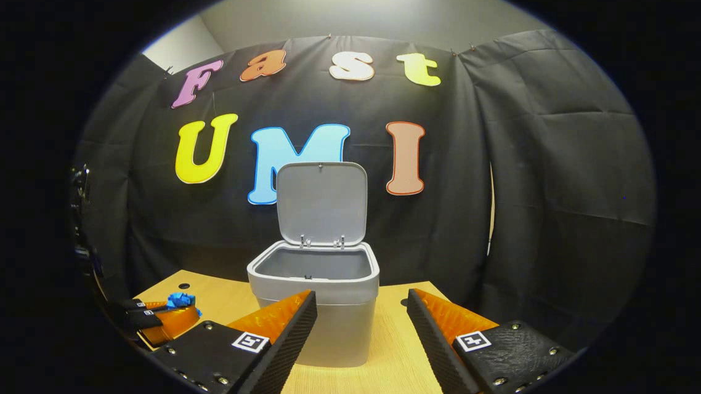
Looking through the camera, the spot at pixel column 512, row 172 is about 0.504m away.
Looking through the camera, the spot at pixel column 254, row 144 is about 0.597m away.
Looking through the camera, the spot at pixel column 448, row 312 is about 0.091m away.
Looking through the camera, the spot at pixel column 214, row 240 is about 0.591m away.
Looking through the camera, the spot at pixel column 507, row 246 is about 0.508m away.
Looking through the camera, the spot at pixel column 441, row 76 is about 0.664m away.
